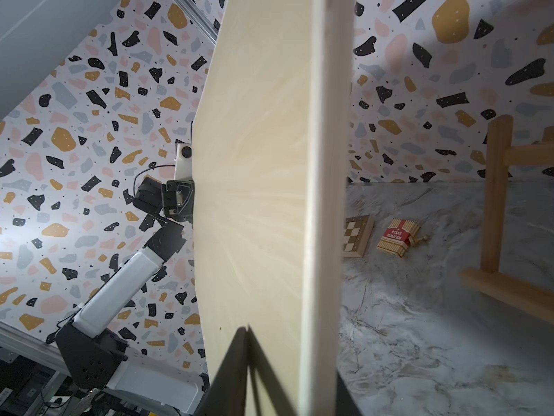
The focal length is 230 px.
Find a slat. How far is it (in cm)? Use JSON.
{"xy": [509, 288], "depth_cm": 32.9}
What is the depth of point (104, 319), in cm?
46.0
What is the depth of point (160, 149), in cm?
77.6
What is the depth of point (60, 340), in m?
0.42
